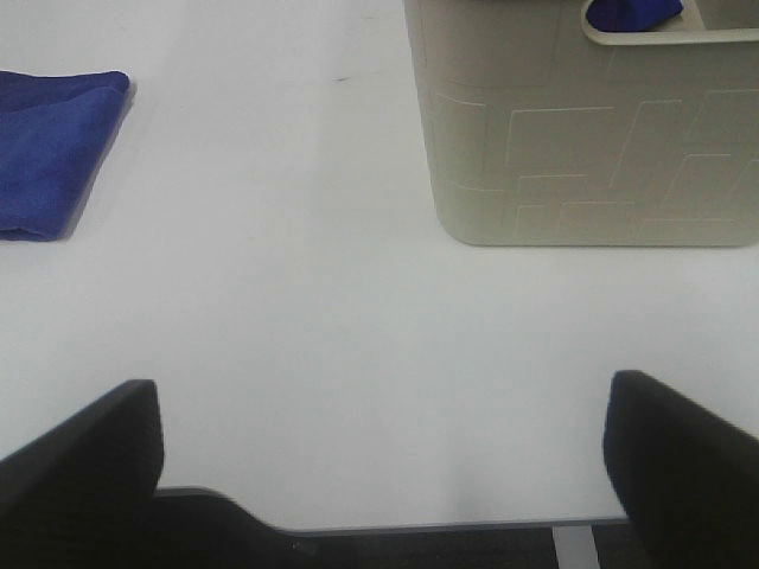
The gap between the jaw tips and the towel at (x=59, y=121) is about 445 millimeters.
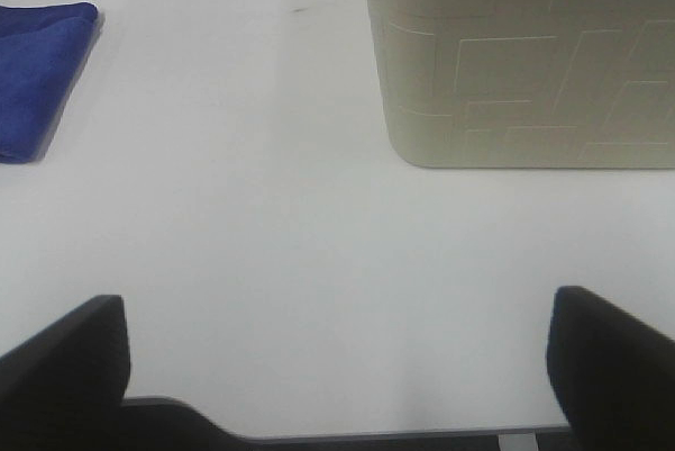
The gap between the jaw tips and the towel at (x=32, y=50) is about 446 millimeters.
